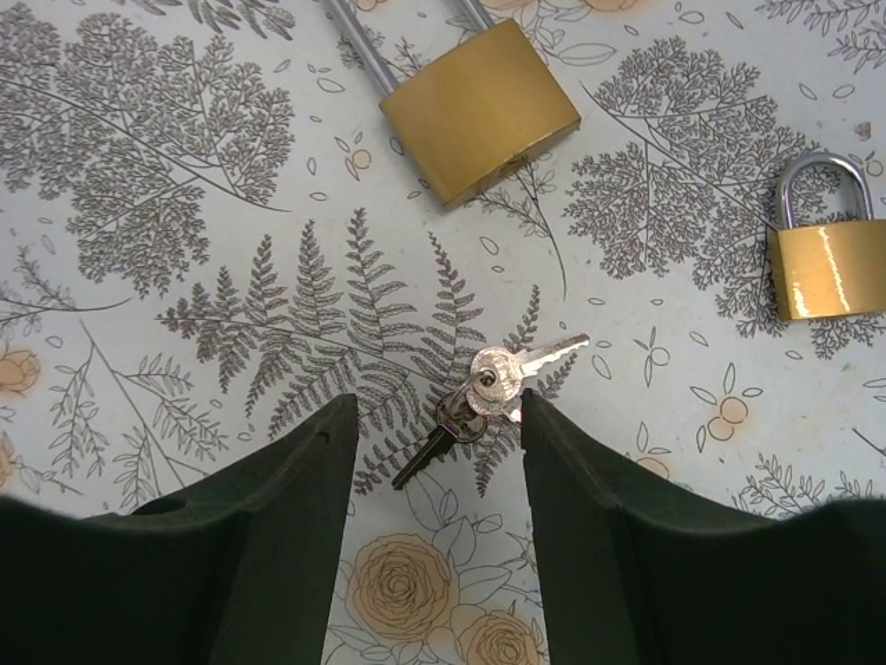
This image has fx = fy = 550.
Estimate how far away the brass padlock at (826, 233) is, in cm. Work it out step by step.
Physical span: about 5.7 cm
Edge pixels: (820, 153), (834, 316)
Apparent span = sqrt((834 - 820)^2 + (316 - 153)^2) = 164 px
Distance from the camera = focal length * physical span / apparent span = 550 * 5.7 / 164 = 19.1 cm
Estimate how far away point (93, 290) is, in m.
0.21
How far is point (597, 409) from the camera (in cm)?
19.4
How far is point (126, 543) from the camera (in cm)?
4.5
